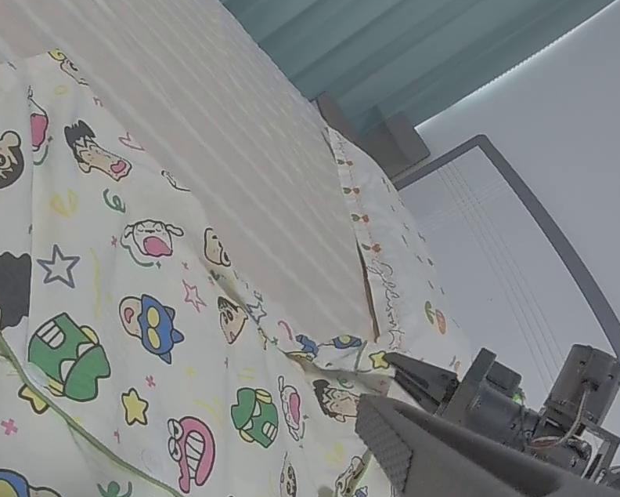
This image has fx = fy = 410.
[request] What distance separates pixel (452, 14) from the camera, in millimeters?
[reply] About 1453mm
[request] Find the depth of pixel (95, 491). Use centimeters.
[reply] About 16.6cm
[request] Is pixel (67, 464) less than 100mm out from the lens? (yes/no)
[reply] No
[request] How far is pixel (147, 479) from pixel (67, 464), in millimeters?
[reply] About 52mm
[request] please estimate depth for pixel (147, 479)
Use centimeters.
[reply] About 19.8cm
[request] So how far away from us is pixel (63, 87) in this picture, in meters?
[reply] About 0.247m
